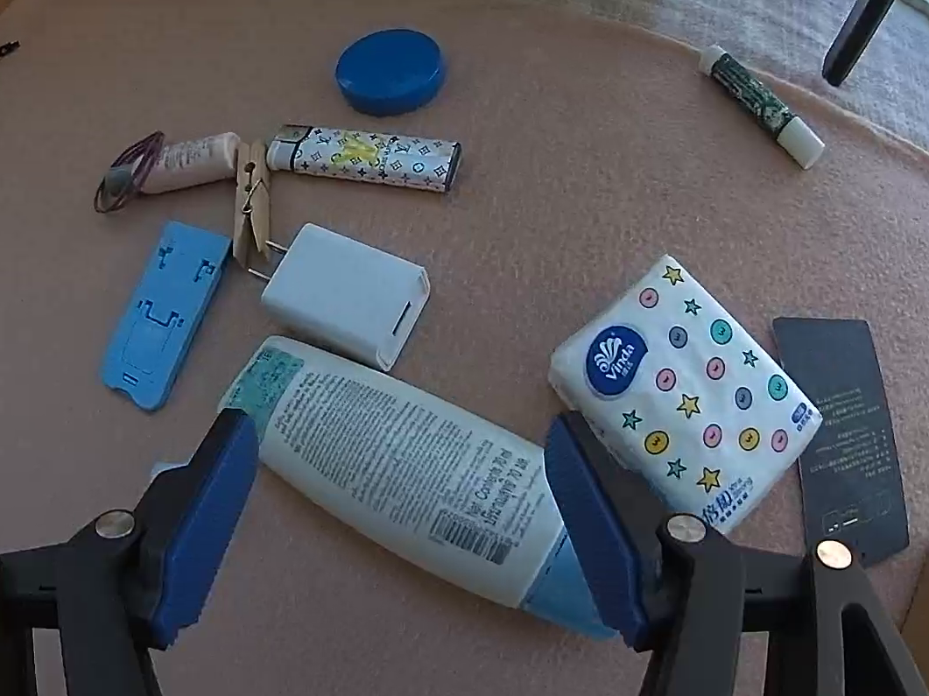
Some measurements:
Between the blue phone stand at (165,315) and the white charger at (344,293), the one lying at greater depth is the blue phone stand.
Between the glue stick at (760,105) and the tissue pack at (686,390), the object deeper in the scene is the glue stick.
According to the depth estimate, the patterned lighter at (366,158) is two hundred fourteen millimetres from the camera.
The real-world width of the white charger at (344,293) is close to fifty-one millimetres.
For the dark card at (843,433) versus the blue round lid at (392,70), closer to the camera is the dark card.
